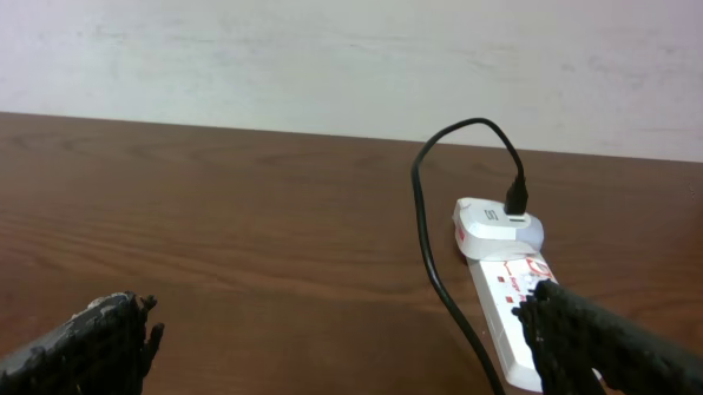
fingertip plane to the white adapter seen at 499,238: 199 mm.
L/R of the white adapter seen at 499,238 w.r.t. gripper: Right.
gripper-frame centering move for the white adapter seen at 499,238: Right by 142 mm and down by 102 mm.
